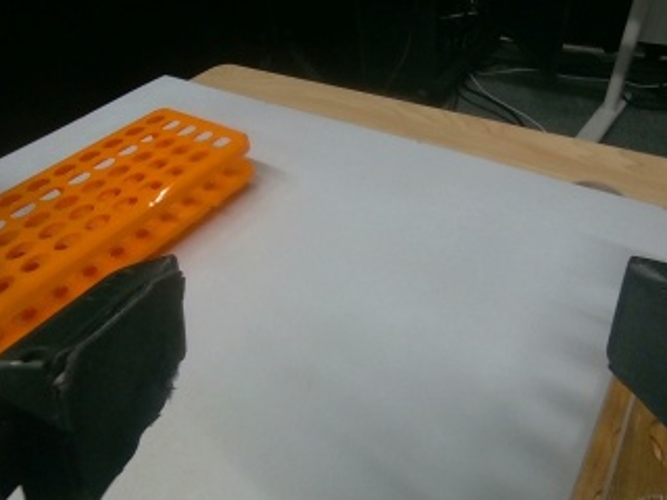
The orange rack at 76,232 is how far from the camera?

I'd say 30.6 cm.

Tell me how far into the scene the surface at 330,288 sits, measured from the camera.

It's about 30.2 cm away.

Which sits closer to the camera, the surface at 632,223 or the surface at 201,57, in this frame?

The surface at 632,223, by the look of it.

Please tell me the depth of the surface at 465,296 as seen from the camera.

The camera is 28.0 cm from the surface at 465,296.

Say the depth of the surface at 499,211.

Its depth is about 33.1 cm.

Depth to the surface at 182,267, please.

Roughly 33.8 cm.

